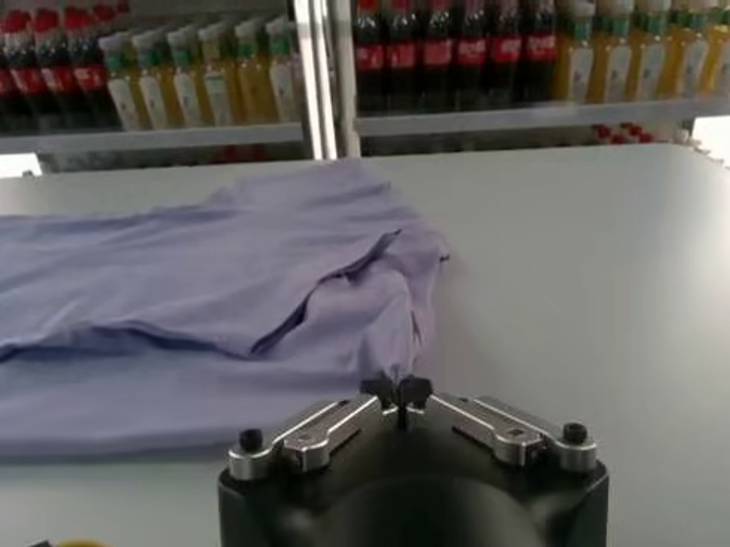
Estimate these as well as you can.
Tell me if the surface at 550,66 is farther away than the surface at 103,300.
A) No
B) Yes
B) Yes
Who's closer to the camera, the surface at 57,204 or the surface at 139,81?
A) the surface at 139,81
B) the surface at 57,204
B) the surface at 57,204
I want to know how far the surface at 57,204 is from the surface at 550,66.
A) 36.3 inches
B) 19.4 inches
A) 36.3 inches
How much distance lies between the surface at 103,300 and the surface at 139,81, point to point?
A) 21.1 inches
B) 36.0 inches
B) 36.0 inches
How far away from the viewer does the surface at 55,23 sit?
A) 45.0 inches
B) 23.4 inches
A) 45.0 inches
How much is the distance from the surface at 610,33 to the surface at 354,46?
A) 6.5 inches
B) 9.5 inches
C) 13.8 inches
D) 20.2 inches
D) 20.2 inches
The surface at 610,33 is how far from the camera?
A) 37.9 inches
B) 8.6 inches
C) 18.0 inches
A) 37.9 inches
